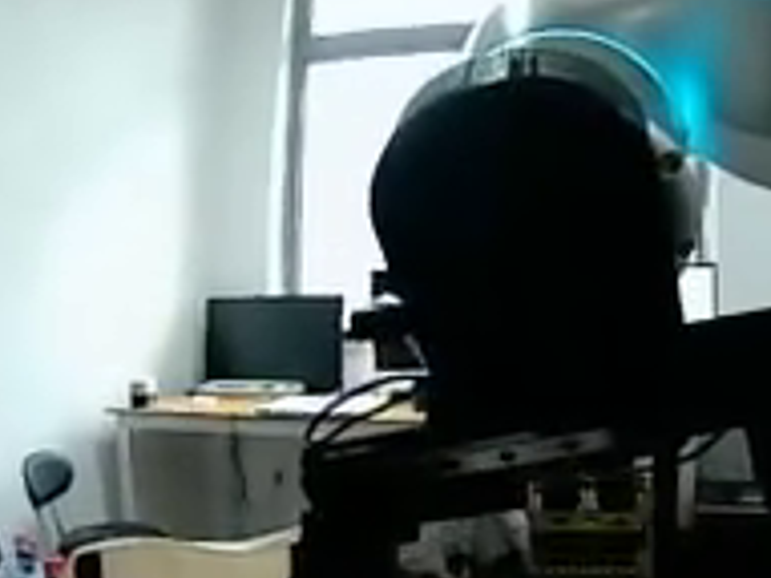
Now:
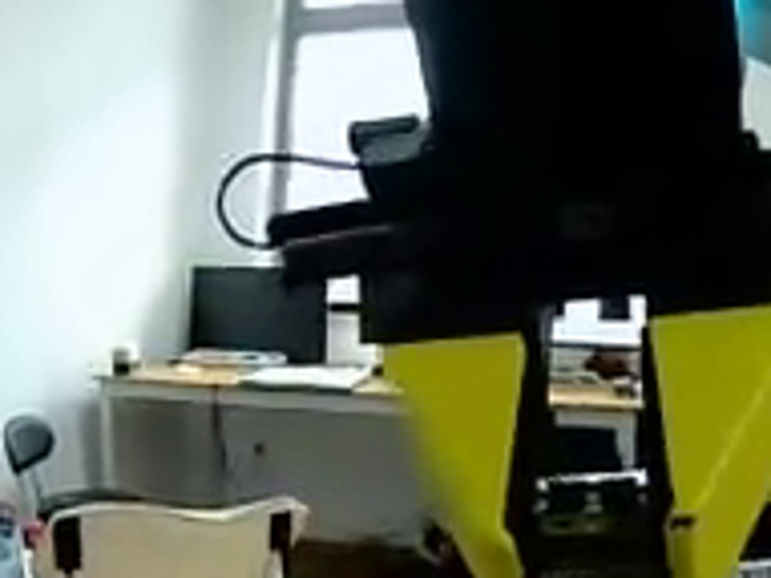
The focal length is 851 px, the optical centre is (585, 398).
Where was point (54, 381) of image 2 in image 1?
[71, 416]
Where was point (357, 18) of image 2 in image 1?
[364, 44]
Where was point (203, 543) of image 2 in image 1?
[225, 575]
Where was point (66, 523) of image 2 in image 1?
[87, 557]
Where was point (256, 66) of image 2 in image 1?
[265, 97]
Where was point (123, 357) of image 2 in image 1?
[140, 390]
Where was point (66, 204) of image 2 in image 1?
[79, 240]
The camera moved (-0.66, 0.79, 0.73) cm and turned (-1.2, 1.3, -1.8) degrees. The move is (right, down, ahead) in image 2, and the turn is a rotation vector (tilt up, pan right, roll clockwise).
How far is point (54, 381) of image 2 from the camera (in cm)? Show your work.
Same point in image 1: (71, 416)
Lens distortion: too large to triangulate
Depth ≈ 236.2 cm
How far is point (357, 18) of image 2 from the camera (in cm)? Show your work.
Same point in image 1: (364, 44)
Lens distortion: too large to triangulate
Depth ≈ 310.8 cm
